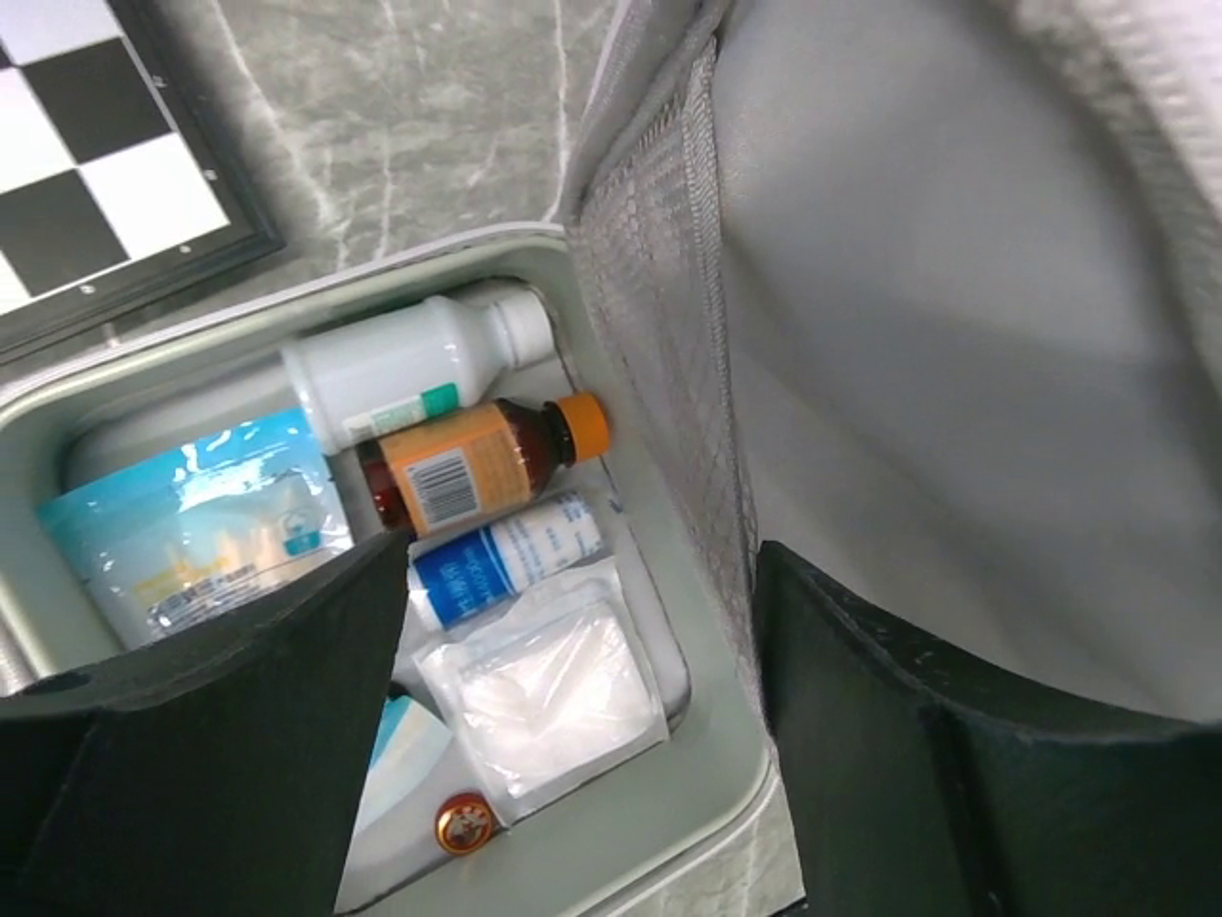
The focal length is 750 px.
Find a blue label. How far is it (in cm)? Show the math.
Pixel: (464, 577)
Opposite edges: (429, 595), (500, 559)
Span in pixels = √((500 − 429)² + (595 − 559)²) = 80 px
Actual span ≈ 3.2 cm
Depth = focal length × actual span / span in pixels = 750 × 3.2 / 80 = 30.0 cm
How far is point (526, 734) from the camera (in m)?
0.332
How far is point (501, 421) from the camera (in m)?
0.295
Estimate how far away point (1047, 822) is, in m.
0.053
